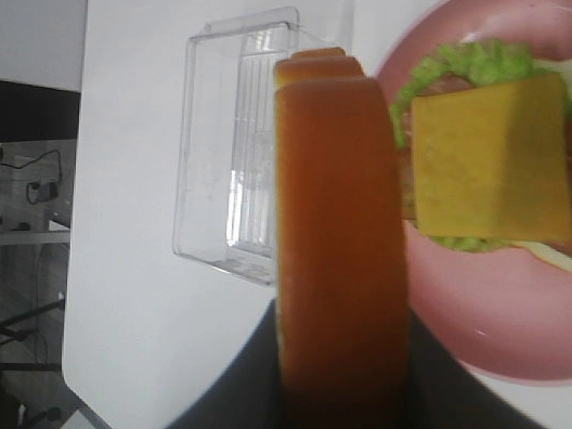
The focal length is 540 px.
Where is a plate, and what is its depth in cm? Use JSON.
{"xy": [515, 317], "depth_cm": 29.9}
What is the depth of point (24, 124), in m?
1.406
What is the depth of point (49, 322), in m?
2.788
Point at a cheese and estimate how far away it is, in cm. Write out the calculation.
Position in the image: (489, 144)
Endpoints: (414, 167), (564, 156)
Apparent size = sqrt((564 - 414)**2 + (167 - 156)**2) = 150 px
Real size ~ 8.2 cm
Depth = focal length * real size / apparent size = 540 * 8.2 / 150 = 29.5 cm
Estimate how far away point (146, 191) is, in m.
0.603
